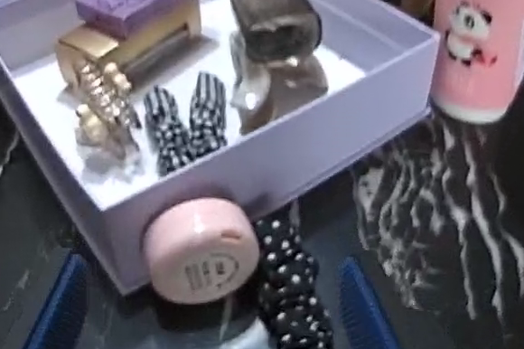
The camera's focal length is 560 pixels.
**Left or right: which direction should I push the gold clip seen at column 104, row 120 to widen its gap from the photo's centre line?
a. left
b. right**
a

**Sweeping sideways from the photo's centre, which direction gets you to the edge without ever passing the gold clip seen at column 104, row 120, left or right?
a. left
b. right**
b

